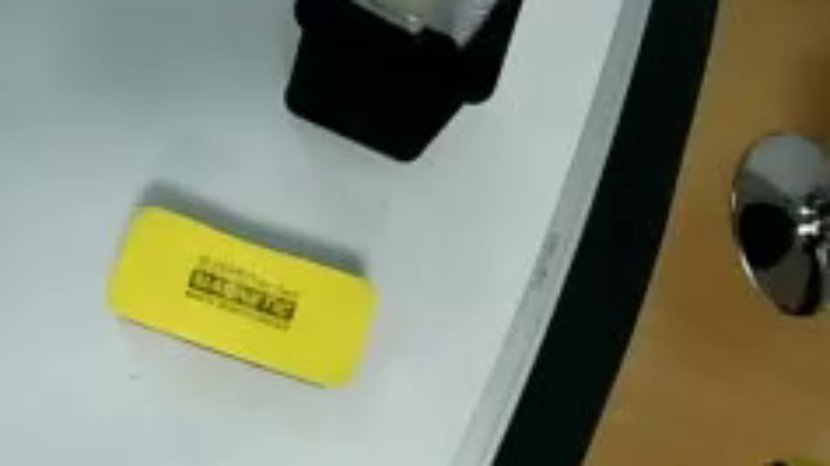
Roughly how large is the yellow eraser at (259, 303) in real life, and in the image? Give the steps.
Actual size ≈ 10.8 cm
Edges: (120, 255), (361, 339)
Apparent size = sqrt((361 - 120)^2 + (339 - 255)^2) = 255 px
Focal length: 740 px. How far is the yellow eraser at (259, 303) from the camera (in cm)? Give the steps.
Distance = focal length * actual size / apparent size = 740 * 10.8 / 255 = 31.3 cm
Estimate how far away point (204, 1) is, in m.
0.367
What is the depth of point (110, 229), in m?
0.327
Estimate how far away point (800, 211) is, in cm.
125.7
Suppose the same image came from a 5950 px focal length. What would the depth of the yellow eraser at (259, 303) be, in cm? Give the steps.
Distance = focal length * actual size / apparent size = 5950 * 10.8 / 255 = 252.0 cm
